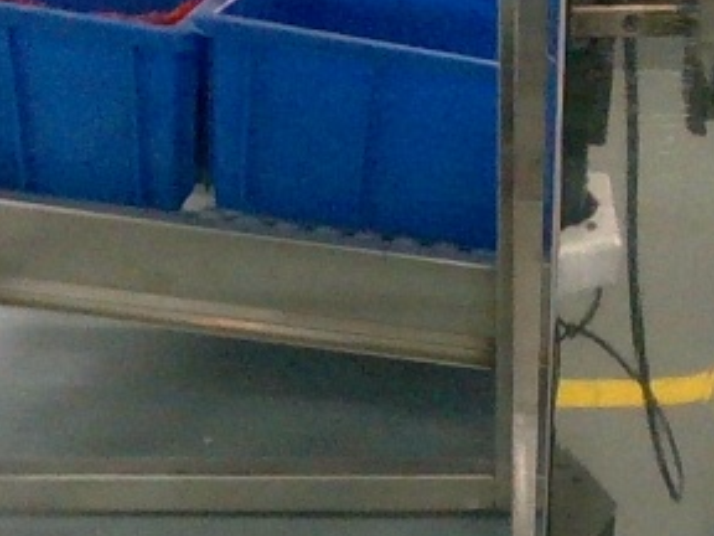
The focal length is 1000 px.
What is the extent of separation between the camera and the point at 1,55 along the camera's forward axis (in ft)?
2.837

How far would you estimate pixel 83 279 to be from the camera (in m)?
0.899

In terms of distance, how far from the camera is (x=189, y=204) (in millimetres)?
927

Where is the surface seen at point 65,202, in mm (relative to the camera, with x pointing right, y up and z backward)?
(-242, 53, -878)

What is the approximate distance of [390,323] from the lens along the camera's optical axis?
34.75 inches

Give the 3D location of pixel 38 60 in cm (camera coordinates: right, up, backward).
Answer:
(-25.6, 16.6, -86.4)

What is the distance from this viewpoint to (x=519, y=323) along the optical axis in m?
0.775

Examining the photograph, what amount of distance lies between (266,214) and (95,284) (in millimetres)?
159

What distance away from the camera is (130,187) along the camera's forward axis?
910 millimetres

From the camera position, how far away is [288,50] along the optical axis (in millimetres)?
842

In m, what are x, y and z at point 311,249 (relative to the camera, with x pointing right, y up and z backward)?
(-0.038, 0.014, -0.854)

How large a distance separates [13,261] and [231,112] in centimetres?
22.9

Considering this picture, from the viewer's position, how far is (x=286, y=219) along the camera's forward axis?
917 millimetres

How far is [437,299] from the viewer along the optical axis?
863 mm

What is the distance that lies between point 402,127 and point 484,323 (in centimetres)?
18.3
